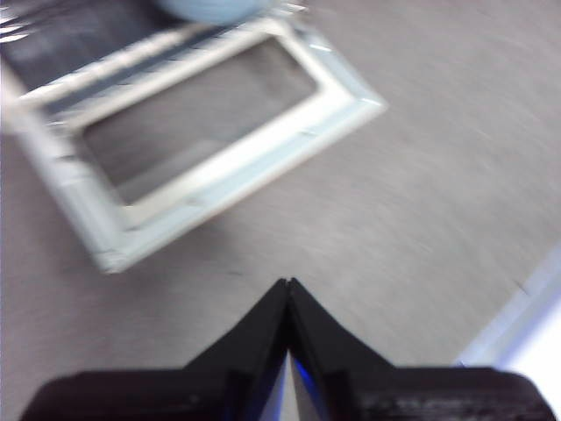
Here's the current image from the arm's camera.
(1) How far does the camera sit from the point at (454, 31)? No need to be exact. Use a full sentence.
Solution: The point at (454, 31) sits 50 cm from the camera.
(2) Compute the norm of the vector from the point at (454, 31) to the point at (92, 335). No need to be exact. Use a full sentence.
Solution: The distance of the point at (454, 31) from the point at (92, 335) is about 52 cm.
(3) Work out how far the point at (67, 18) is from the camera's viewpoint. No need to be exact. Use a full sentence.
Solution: Relative to the camera, the point at (67, 18) sits at a depth of 32 cm.
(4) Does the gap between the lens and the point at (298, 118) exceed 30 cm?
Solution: Yes
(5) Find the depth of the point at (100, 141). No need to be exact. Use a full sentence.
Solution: The depth of the point at (100, 141) is 39 cm.
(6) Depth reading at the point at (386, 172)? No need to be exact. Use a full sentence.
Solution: Looking through the camera, the point at (386, 172) is about 42 cm away.
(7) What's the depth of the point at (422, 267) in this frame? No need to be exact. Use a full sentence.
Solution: Relative to the camera, the point at (422, 267) sits at a depth of 38 cm.
